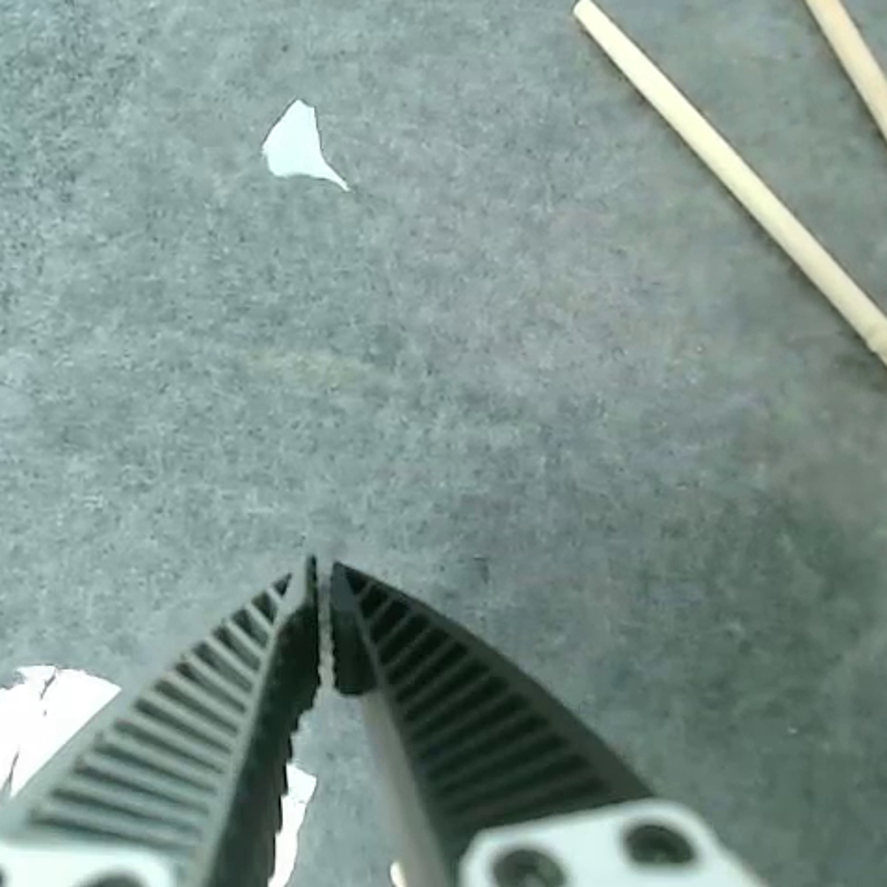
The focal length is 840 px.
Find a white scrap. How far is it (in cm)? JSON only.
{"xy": [292, 149], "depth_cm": 19.9}
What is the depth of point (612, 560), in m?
0.18
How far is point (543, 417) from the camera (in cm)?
18.3
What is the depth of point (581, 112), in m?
0.19
